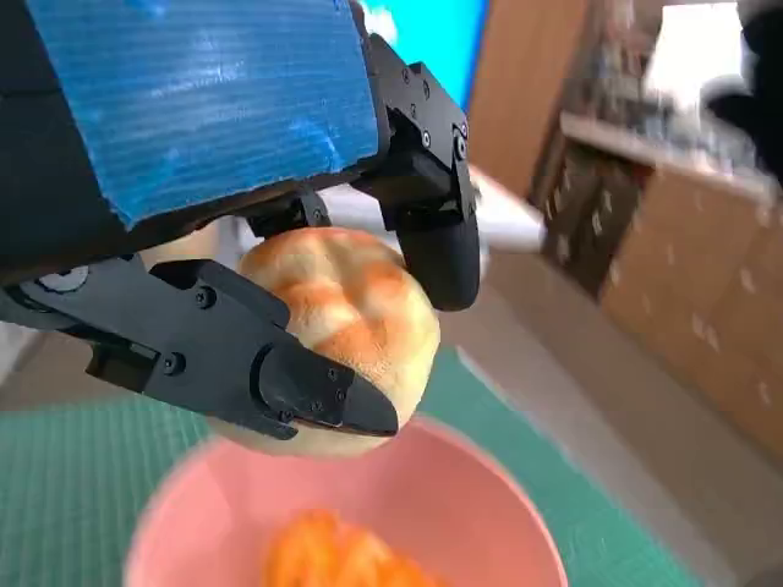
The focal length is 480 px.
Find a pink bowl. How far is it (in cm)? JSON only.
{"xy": [478, 521], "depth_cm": 28.5}
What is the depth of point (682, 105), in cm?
252.9
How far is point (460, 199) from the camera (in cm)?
14.1
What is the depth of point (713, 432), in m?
1.887
